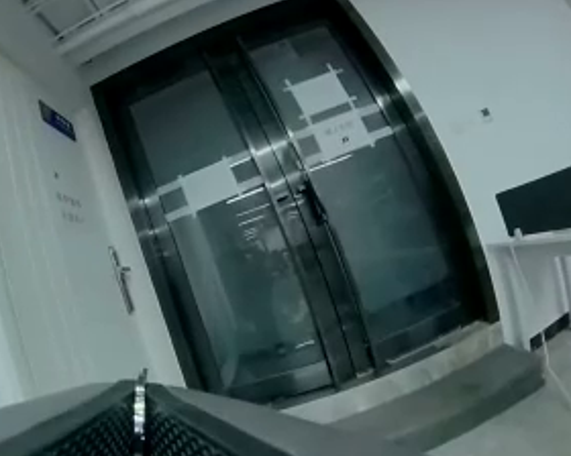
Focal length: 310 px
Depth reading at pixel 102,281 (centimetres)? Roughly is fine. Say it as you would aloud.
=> one hundred five centimetres
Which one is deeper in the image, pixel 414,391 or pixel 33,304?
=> pixel 414,391
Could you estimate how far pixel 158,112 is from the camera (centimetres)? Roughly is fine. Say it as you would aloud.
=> one hundred seventy-eight centimetres
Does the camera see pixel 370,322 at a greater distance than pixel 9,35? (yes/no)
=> yes
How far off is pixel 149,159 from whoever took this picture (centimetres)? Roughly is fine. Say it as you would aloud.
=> one hundred seventy-four centimetres
